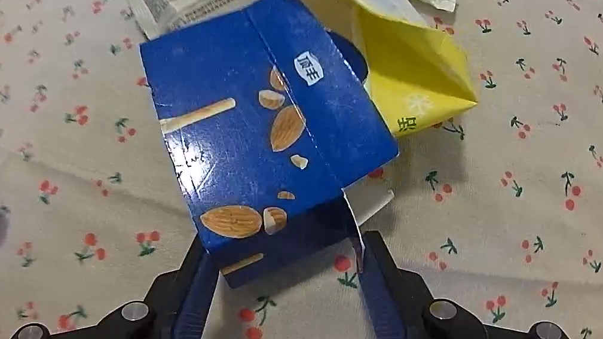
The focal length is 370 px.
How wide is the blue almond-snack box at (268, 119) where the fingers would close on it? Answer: Looks like 6.9 centimetres.
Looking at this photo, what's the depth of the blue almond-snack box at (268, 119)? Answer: 12.1 centimetres, roughly.
